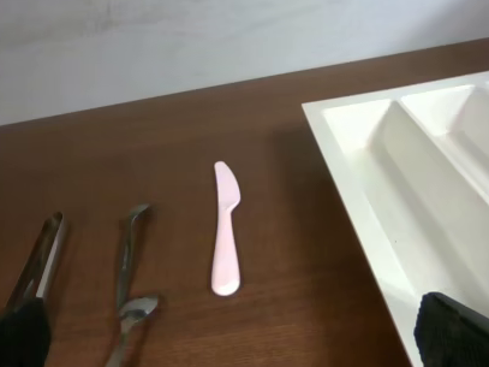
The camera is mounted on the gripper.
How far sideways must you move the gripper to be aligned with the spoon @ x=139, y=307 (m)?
Estimate: 0.072 m to the left.

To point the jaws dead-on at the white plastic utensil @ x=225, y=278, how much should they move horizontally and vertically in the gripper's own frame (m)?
Shift 0.008 m to the left and 0.131 m down.

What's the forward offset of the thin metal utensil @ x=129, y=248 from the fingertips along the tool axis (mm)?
213 mm.

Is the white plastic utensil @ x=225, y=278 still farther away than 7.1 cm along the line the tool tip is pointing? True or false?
True

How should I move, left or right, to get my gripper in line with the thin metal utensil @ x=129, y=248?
Confirmed: left.

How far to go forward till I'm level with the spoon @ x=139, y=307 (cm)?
About 14.8 cm.

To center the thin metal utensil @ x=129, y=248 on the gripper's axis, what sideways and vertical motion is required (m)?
The in-plane displacement from the gripper axis to the thin metal utensil @ x=129, y=248 amounts to 0.095 m to the left and 0.137 m down.

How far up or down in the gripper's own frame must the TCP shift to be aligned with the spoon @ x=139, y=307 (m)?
The up/down move of the end effector in its own frame that lines it up with the spoon @ x=139, y=307 is 0.143 m down.

